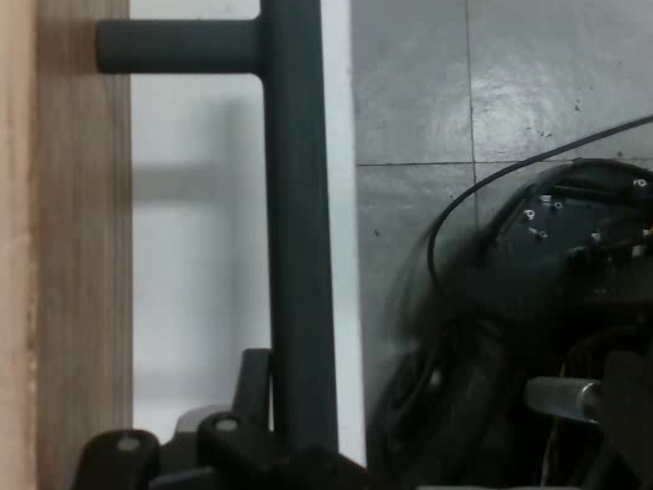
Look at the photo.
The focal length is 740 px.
(1) Which is nearer to the camera, would you say: the point at (565, 273) or the point at (422, 300)?
Solution: The point at (565, 273).
(2) Going by depth from the camera, is the point at (588, 80) the nearer one relative to the point at (518, 351)?
Solution: No.
(3) Please report the distance between the lens and the point at (609, 254). Measure in centimetres. Roughly is fine.
Solution: 69 cm.
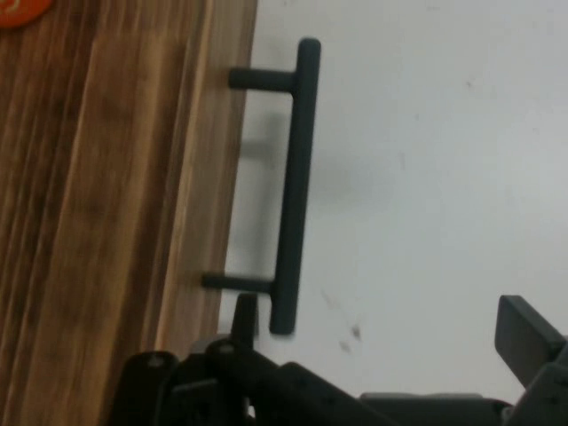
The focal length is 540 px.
(4) Which is nearer to the camera, would you say: the handle at (297, 177) or the wooden box at (97, 223)?
Solution: The wooden box.
(5) Please report the distance between the lens and the point at (335, 339). Measure in centimetres. Roughly is fine.
Solution: 36 cm.
